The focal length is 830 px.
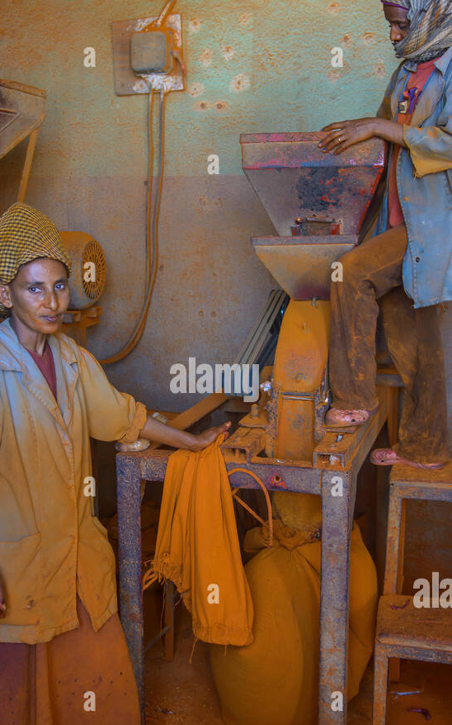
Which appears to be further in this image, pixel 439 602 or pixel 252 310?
pixel 252 310

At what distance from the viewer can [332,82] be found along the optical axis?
156 inches

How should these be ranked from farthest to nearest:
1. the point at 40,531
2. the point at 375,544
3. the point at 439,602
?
the point at 375,544 → the point at 439,602 → the point at 40,531

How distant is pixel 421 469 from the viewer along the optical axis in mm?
3301

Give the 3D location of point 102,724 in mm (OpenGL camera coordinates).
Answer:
(-430, -1260, -2801)

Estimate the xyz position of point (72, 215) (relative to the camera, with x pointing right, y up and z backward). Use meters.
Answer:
(-0.82, 0.78, -4.47)

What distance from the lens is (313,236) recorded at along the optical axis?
120 inches

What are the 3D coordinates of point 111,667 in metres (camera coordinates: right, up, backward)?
(-0.40, -1.06, -2.80)

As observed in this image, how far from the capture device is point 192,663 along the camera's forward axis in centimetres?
376

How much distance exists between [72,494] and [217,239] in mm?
1939

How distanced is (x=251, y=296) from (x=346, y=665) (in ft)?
6.65

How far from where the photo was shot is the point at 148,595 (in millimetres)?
4077

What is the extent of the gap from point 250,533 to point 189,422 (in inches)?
21.0

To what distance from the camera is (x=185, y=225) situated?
4.30 m

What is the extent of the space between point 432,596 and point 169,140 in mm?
2533

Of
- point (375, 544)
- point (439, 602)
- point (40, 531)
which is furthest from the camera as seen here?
point (375, 544)

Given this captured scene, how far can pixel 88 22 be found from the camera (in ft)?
14.1

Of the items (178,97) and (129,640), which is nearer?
(129,640)

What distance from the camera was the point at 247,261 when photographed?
4.23 m

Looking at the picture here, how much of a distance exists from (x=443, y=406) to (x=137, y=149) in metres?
2.07

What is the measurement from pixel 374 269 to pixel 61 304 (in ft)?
3.75

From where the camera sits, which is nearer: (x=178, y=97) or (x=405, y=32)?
(x=405, y=32)

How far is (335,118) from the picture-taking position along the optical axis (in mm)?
3993
